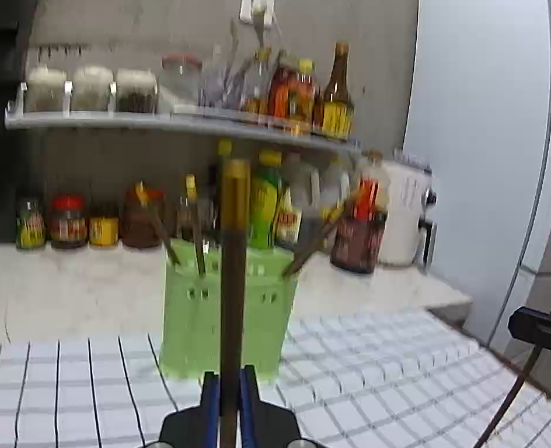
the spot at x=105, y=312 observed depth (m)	0.47
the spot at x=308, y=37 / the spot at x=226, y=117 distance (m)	0.38
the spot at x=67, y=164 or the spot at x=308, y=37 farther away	spot at x=308, y=37
